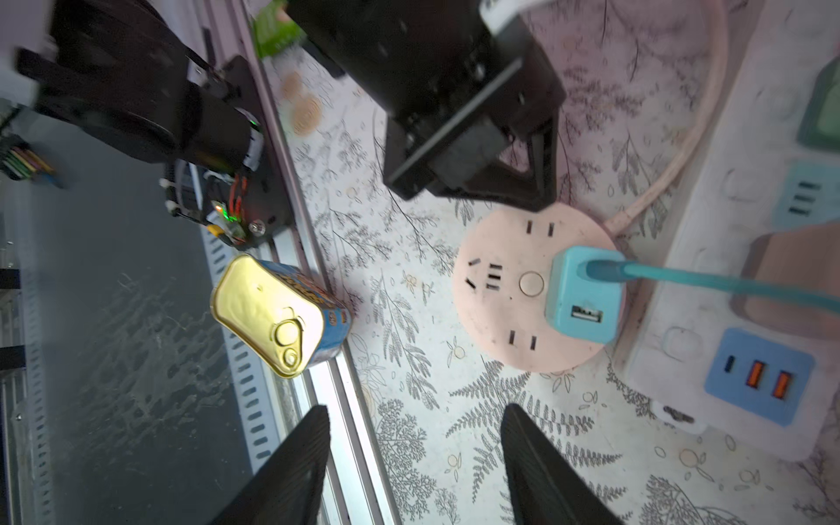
If someone looked at this image through the back of the sheet, on which side of the round pink socket near (500,281) would they see the white power strip near (709,254), right or left?
Answer:
Left
To slide the round pink socket near (500,281) until it touches the white power strip near (709,254), which way, left or right, must the round pink socket near (500,281) be pushed as seen in the image?
Answer:
Right
If a curtain were drawn across the photo starting from the left edge, would the plug near (582,295) be hidden before the centre is?
Answer:
No
In a selfie-style mirrored version of this photo, is the plug near (582,295) on the left side?
Answer:
Yes
